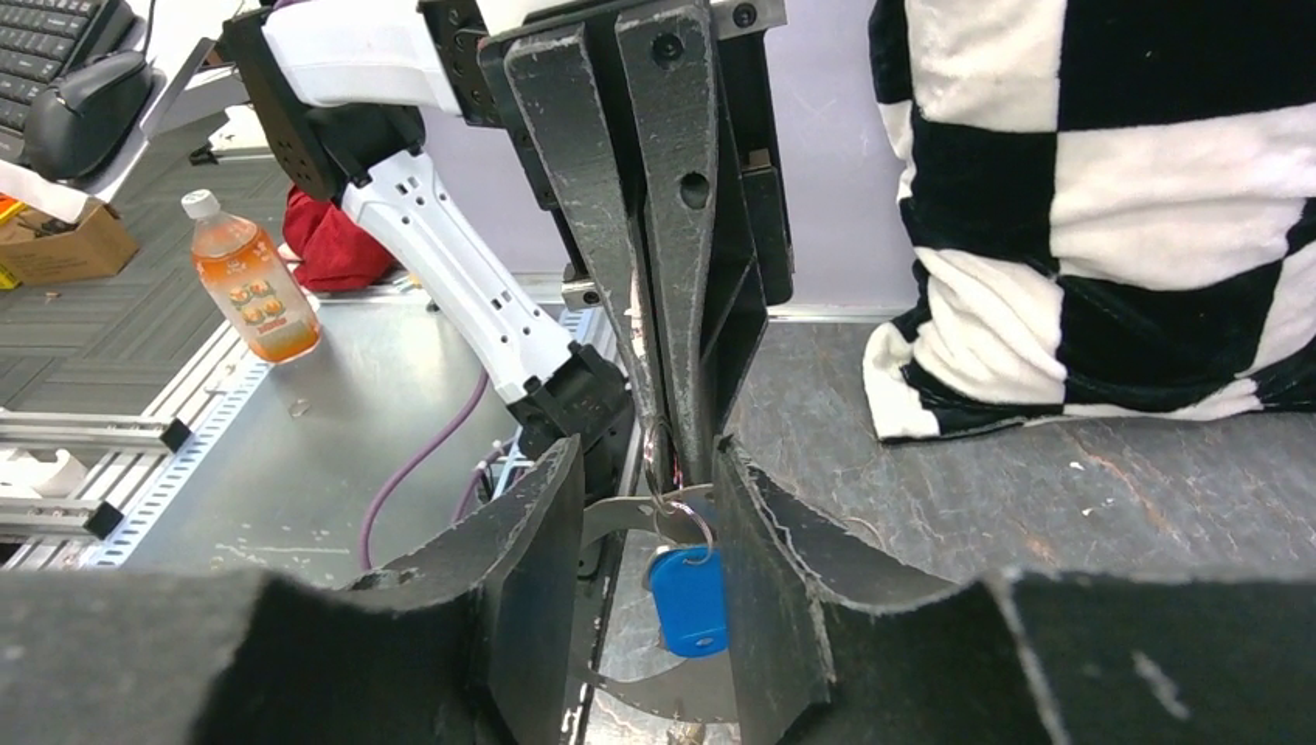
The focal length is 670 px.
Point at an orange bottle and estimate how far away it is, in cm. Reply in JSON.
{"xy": [249, 283], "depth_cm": 71.5}
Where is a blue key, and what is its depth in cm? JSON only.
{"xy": [683, 575], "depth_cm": 17.1}
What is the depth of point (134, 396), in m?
2.008
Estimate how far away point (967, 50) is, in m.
0.446
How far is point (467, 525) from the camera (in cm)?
9.4
